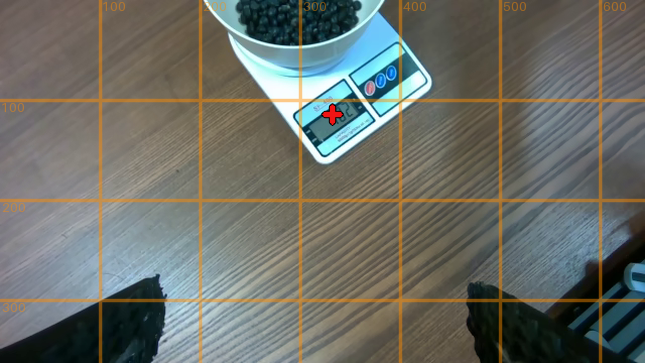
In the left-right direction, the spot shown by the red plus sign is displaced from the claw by 0.4 inches right.
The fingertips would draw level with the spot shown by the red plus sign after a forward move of 10.2 inches.
